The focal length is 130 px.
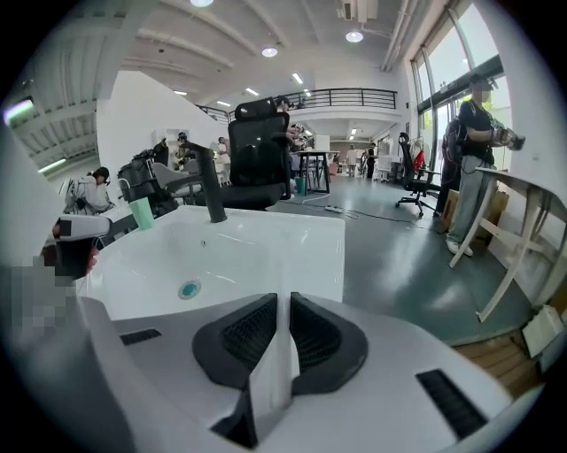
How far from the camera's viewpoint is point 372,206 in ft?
5.89

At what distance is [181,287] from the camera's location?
241mm

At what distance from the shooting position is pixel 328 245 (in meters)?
0.19

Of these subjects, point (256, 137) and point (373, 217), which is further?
point (373, 217)

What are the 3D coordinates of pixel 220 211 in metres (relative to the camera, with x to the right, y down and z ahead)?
(-0.158, -0.039, 0.312)

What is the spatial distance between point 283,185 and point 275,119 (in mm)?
519

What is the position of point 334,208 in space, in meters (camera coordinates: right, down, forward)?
(0.680, -0.250, 1.737)

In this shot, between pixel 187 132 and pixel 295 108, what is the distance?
3899mm

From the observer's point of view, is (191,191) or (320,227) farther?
(191,191)

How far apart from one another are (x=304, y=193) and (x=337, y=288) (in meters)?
2.37

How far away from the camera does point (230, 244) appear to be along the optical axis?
0.27 metres

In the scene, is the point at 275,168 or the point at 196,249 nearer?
the point at 196,249

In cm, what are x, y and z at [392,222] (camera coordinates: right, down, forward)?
(128.8, -5.1, 133.3)

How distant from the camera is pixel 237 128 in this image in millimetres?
899

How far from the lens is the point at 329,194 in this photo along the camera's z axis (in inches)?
95.62

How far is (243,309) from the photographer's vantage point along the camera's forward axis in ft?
0.26

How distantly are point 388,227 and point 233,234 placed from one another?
5.095ft

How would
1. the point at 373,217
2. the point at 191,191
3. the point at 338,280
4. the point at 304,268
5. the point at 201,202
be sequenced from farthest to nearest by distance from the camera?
the point at 373,217
the point at 191,191
the point at 201,202
the point at 304,268
the point at 338,280

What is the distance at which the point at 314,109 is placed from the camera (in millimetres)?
3954

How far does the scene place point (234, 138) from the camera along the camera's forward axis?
0.93 metres

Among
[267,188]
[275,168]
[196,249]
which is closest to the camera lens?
[196,249]

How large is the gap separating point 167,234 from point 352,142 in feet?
20.76

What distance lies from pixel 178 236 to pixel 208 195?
158 mm
